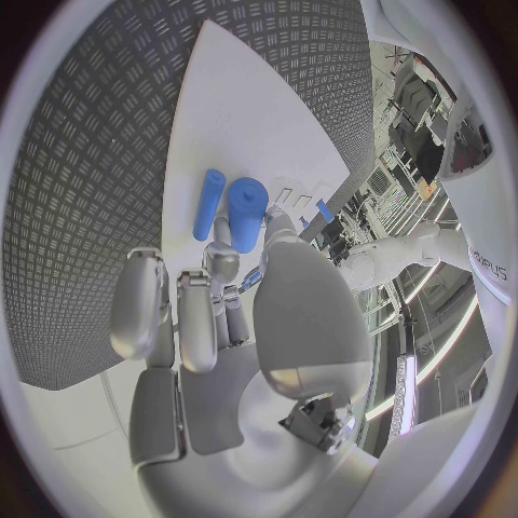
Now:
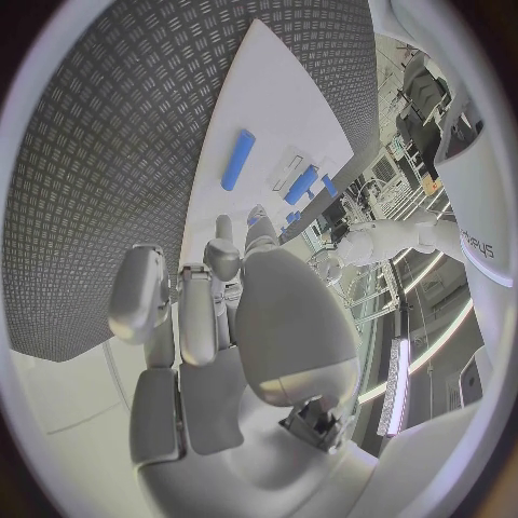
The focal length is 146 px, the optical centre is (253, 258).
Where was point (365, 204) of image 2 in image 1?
[363, 220]
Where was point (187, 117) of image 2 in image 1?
[135, 167]
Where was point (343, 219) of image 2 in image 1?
[341, 235]
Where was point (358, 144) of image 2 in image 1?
[354, 162]
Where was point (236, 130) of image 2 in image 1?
[202, 170]
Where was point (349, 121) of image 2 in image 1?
[343, 139]
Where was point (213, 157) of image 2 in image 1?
[177, 206]
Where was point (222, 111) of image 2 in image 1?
[179, 152]
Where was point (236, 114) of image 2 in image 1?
[198, 152]
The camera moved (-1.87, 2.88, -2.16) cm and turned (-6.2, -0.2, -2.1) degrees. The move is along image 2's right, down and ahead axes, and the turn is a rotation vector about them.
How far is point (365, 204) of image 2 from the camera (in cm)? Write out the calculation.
Same point in image 1: (363, 220)
Lens distortion: too large to triangulate
Depth: about 63.4 cm
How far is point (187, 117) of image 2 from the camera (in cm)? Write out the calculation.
Same point in image 1: (135, 167)
Lens distortion: too large to triangulate
Depth: about 7.7 cm
